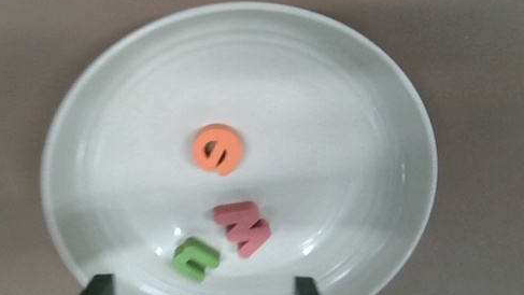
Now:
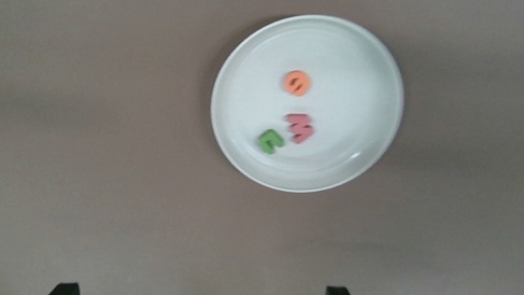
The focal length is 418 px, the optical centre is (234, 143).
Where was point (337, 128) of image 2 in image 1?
[315, 217]
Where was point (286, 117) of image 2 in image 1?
[214, 214]
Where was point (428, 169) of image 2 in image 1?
[495, 256]
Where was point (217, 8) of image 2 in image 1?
[22, 26]
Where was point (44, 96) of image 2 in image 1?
out of view
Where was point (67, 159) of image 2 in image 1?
out of view
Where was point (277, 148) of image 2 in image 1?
[209, 270]
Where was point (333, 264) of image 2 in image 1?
out of view
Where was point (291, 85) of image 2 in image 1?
[207, 155]
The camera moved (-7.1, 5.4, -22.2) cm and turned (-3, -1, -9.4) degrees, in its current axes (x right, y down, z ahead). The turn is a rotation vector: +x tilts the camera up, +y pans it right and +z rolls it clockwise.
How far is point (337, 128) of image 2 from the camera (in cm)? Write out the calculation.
Same point in image 1: (315, 217)
Lens distortion: small
Corrected for the turn = (315, 217) rotated by (3, 1, 9.4) degrees = (310, 208)
Shift in y = 208 - 128 = 80 px
Pixels from centre = 208 - 143 = 65 px
Depth = (focal length * move down - pixels from centre * move ahead) / shift = (418 * 5.4 - 65 * (-22.2)) / 80 = (2257.2 - (-1443)) / 80 = 3700.2 / 80 = 46.3 cm
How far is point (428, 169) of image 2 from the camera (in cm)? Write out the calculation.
Same point in image 1: (495, 256)
Lens distortion: small
Corrected for the turn = (495, 256) rotated by (3, 1, 9.4) degrees = (481, 275)
Shift in y = 275 - 169 = 106 px
Pixels from centre = 275 - 143 = 132 px
Depth = (focal length * move down - pixels from centre * move ahead) / shift = (418 * 5.4 - 132 * (-22.2)) / 106 = (2257.2 - (-2930.4)) / 106 = 5187.6 / 106 = 48.9 cm
